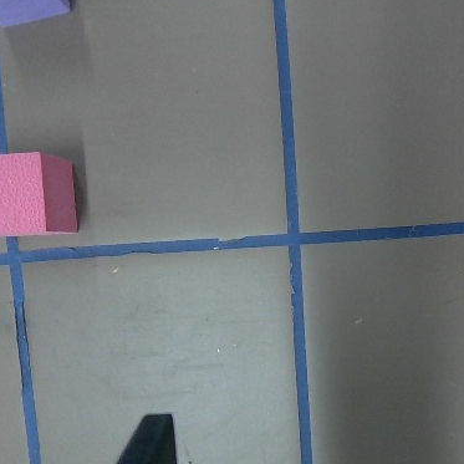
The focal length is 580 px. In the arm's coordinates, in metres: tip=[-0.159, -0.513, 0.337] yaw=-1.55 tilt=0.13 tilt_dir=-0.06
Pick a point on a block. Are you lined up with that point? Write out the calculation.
Block: at (19, 194)
Where the gripper would land: (326, 296)
Offset right in the image ≈ -0.227 m
Offset up in the image ≈ 0.085 m
Image right, in the arm's axes = (cos(yaw), sin(yaw)) = (cos(-1.55), sin(-1.55)) = (0.021, -1.000)
Image up, in the arm's axes = (-sin(yaw), cos(yaw)) = (1.000, 0.021)
Move = offset right · image right + offset up · image up = -0.227 · (0.021, -1.000) + 0.085 · (1.000, 0.021) = (0.080, 0.229) m
Goal = tip + move = (-0.159, -0.513) + (0.080, 0.229) = (-0.079, -0.284) m
Distance to move = √(0.080² + 0.229²) = 0.243 m
Lined up (within 0.02 m)? 0.243 ≥ 0.02, so no
